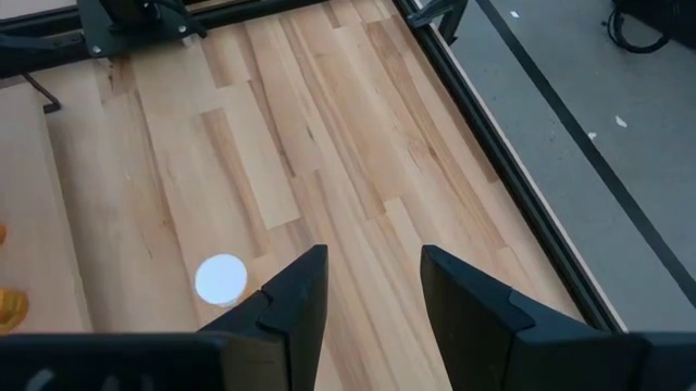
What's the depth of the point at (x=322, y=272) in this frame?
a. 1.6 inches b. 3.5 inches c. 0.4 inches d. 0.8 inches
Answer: b
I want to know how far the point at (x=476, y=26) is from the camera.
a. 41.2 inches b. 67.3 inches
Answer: b
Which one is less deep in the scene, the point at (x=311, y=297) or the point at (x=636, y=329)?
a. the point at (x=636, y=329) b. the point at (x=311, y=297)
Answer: b
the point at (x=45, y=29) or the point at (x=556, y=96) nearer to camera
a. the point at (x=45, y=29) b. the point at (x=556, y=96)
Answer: a
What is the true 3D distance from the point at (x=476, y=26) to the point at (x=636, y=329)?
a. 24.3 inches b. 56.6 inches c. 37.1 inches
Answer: b
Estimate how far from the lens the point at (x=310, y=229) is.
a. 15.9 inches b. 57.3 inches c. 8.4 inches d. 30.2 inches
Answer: a
